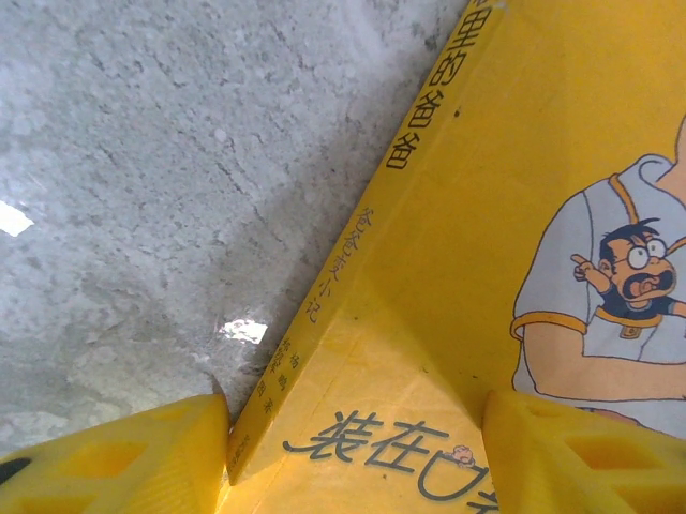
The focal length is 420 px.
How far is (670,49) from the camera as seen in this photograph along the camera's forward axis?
7.6cm

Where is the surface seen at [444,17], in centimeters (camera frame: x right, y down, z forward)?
(1.7, -4.2, 7.2)

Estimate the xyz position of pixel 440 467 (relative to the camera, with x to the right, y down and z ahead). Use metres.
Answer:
(0.022, 0.051, 0.101)

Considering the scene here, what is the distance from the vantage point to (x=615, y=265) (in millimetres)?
90

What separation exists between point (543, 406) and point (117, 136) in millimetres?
88

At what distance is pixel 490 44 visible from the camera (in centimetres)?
6.8

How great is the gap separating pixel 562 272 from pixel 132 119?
0.279ft

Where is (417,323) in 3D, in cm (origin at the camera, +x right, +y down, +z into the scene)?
(1.4, 1.3, 8.4)

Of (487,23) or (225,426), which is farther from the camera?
(225,426)

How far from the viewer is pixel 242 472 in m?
0.086

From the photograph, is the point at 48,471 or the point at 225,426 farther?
the point at 225,426

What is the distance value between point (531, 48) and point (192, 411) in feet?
0.293

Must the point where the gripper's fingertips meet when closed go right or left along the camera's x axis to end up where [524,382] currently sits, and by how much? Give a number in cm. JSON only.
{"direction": "right", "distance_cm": 3.9}

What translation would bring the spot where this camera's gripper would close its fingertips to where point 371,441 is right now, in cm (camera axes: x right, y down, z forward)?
(0.4, 0.6, 0.0)

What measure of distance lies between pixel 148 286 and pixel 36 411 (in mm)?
34

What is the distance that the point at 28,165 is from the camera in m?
0.062

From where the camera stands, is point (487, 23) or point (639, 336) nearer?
point (487, 23)

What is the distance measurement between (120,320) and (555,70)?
0.296ft

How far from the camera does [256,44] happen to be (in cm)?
6.5

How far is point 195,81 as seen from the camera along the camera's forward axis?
0.065 m

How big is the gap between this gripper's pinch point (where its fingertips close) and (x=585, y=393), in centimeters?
5.6

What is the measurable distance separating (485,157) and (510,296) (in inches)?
1.17

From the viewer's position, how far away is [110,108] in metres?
0.062

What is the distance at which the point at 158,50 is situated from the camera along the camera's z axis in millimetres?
61
